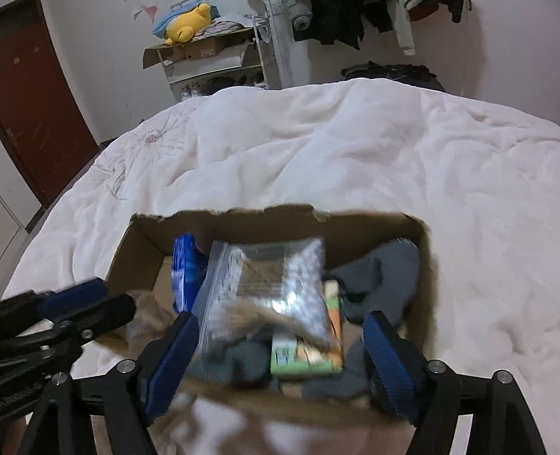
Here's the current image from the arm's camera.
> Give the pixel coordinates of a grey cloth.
x=382, y=280
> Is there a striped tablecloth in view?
Nope.
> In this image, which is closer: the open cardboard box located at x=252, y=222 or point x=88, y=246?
Weighing the open cardboard box located at x=252, y=222 against point x=88, y=246 for camera distance, the nearer is the open cardboard box located at x=252, y=222.
